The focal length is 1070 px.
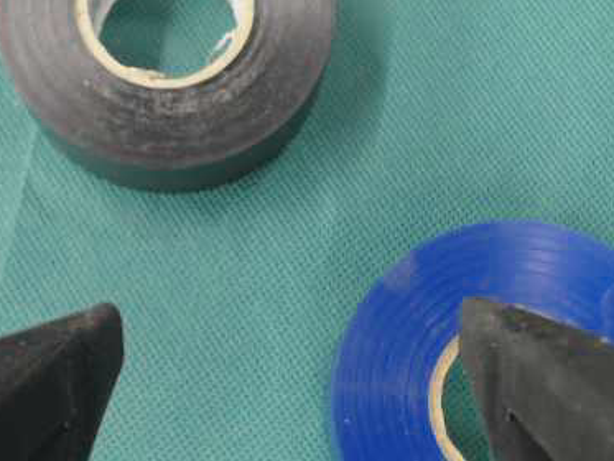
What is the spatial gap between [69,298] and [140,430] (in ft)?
0.105

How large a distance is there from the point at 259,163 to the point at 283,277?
25mm

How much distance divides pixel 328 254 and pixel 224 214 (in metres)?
0.024

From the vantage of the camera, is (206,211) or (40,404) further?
(206,211)

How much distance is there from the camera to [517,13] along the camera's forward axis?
25.1 cm

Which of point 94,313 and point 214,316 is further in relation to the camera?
point 214,316

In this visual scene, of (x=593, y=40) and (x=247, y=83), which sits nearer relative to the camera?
(x=247, y=83)

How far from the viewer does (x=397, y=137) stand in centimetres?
24.1

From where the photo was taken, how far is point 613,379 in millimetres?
108

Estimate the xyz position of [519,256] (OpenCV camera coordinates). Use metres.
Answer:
(0.043, 0.005, 0.215)

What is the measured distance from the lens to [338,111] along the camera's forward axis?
0.242 m

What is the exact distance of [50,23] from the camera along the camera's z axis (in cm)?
22.2

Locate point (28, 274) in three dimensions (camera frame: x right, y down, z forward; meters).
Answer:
(-0.059, 0.009, 0.227)

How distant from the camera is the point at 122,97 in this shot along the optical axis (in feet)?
0.719

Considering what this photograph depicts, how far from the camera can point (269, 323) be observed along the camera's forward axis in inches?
8.99

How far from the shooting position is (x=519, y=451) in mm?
130

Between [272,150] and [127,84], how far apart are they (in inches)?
1.32

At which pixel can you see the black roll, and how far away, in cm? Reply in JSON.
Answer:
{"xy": [165, 30], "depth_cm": 24.3}
